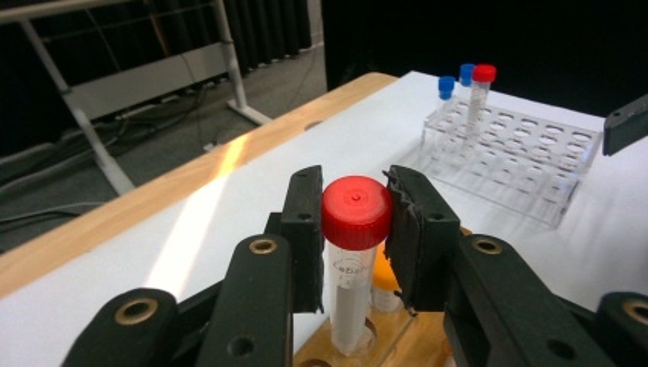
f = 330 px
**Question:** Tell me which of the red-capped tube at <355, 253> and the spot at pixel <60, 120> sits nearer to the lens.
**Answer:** the red-capped tube at <355, 253>

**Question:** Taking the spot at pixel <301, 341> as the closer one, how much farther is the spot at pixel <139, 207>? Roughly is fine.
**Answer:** about 17 cm

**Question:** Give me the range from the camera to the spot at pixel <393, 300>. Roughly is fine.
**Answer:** about 17 cm

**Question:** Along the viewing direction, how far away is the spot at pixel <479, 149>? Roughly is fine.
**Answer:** about 34 cm

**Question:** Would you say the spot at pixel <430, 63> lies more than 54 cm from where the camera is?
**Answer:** yes

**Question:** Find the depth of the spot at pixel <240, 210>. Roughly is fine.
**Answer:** about 37 cm

